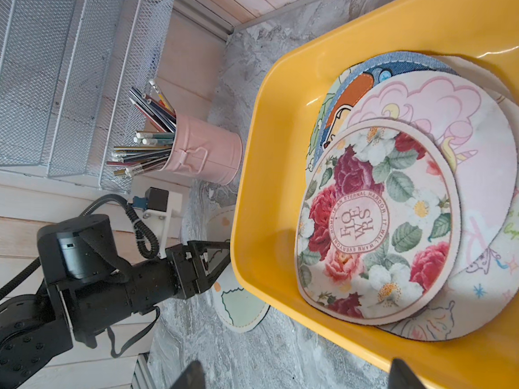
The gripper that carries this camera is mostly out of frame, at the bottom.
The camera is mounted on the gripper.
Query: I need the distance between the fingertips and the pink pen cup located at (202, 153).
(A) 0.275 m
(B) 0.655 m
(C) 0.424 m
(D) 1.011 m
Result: C
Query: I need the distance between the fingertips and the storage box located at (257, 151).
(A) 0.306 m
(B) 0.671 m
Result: A
